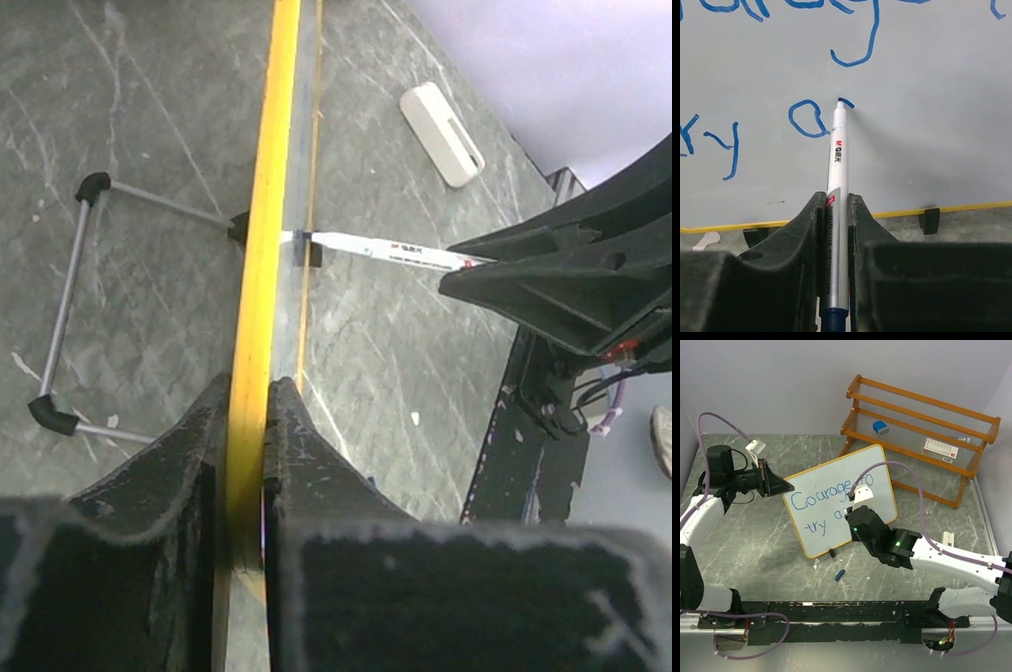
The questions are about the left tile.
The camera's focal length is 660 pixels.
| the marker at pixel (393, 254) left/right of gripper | right |
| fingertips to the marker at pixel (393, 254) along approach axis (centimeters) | 13.6 |
